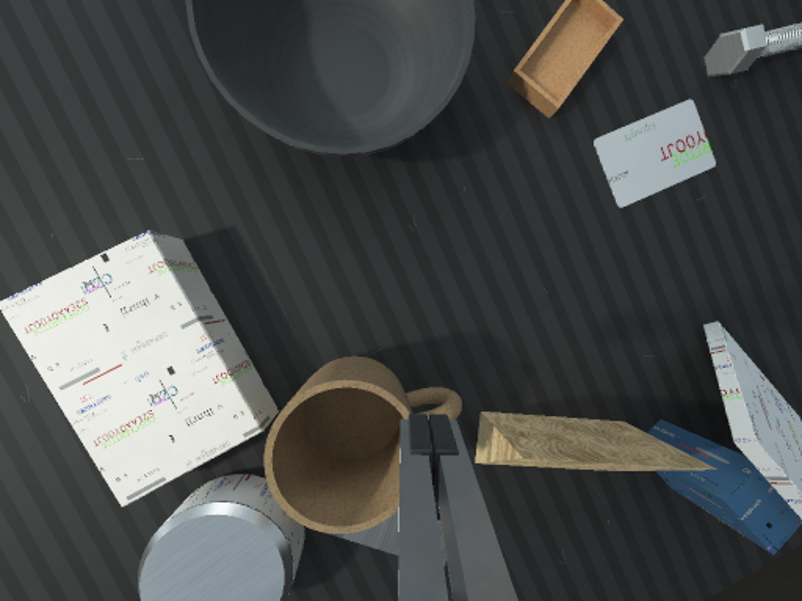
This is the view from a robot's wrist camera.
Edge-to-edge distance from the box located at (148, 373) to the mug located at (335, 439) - 1.2 centimetres
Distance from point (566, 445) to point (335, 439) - 14.4 centimetres
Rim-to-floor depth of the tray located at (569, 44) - 0.8 centimetres
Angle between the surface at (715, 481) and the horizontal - 90 degrees
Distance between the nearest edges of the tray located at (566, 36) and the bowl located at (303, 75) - 4.7 centimetres
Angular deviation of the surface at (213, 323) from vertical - 0 degrees
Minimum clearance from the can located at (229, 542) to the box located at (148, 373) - 1.8 centimetres
